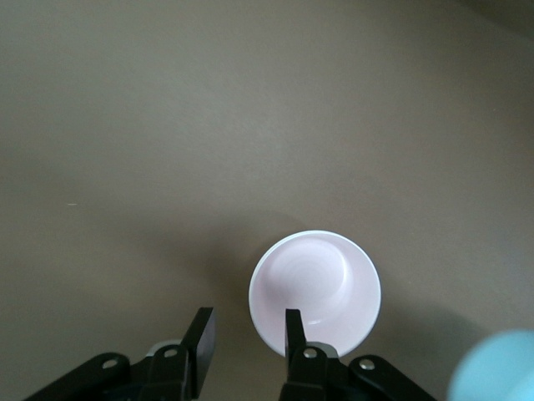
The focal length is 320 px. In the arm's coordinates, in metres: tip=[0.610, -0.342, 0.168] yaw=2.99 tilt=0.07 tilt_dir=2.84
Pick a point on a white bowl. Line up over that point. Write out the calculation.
White bowl: pixel (318, 273)
Going straight down, the gripper lands at: (248, 247)
Offset right in the picture: about 0.072 m
Offset up in the picture: about -0.029 m
Picture right, in the arm's axes = (cos(yaw), sin(yaw)) = (cos(2.99), sin(2.99)) = (-0.989, 0.151)
Picture up, in the arm's axes = (-sin(yaw), cos(yaw)) = (-0.151, -0.989)
Move = offset right * picture right + offset up * picture up = 0.072 * (-0.989, 0.151) + (-0.029) * (-0.151, -0.989) = (-0.067, 0.040) m
Target = tip + move = (0.610, -0.342) + (-0.067, 0.040) = (0.543, -0.302) m
Length of the move = sqrt((-0.067)^2 + 0.040^2) = 0.078 m
Already lined up (within 0.02 m)? 0.078 >= 0.02, so no
